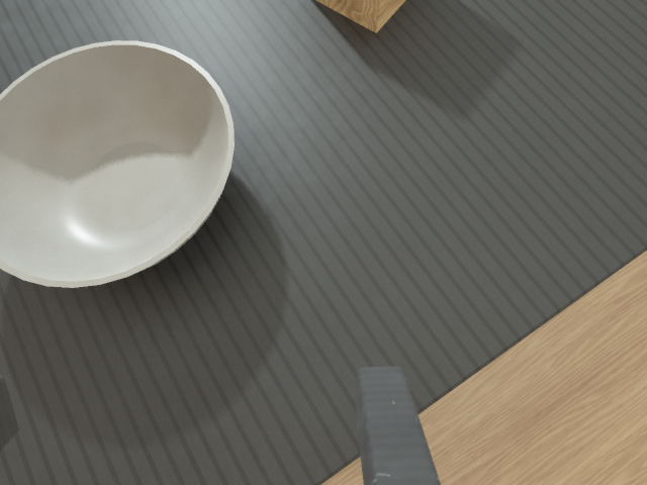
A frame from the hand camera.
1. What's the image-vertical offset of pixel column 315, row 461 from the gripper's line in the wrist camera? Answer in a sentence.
Go 4 inches down.
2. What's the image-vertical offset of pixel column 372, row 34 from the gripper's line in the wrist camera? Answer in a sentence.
Go 5 inches up.
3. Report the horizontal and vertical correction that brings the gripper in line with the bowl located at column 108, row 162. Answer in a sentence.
Move 4 inches to the left and 1 inch up to align with the bowl located at column 108, row 162.
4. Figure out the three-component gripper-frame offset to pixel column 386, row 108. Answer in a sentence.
It needs 3 inches to the right, 3 inches up and 8 inches forward.
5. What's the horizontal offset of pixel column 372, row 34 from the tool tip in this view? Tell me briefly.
3 inches to the right or so.
